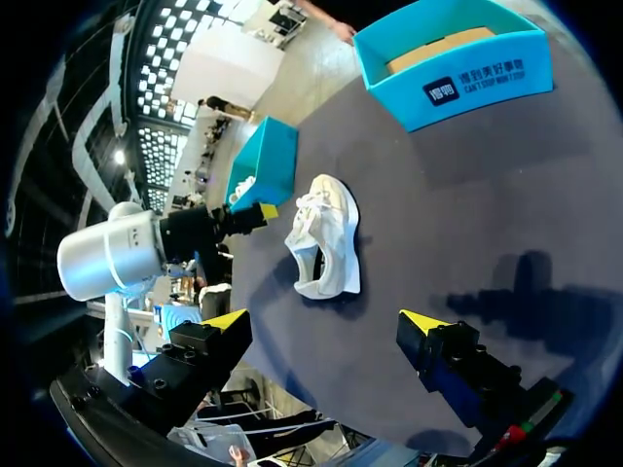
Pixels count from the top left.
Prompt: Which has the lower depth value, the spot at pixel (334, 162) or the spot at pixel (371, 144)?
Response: Measured from the camera, the closer of the spot at pixel (334, 162) and the spot at pixel (371, 144) is the spot at pixel (371, 144).

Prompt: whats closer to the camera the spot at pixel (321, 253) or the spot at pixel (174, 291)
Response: Between the spot at pixel (174, 291) and the spot at pixel (321, 253), the nearer to the camera turns out to be the spot at pixel (321, 253).

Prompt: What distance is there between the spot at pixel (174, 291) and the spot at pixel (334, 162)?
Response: The estimated distance from the spot at pixel (334, 162) to the spot at pixel (174, 291) is 513.5 centimeters.

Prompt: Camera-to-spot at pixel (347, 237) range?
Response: In this image, the depth of the spot at pixel (347, 237) is roughly 40.4 centimeters.

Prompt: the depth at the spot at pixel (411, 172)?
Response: The spot at pixel (411, 172) has a depth from the camera of 34.8 centimeters.

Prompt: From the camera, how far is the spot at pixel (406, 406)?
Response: Relative to the camera, the spot at pixel (406, 406) sits at a depth of 25.9 centimeters.

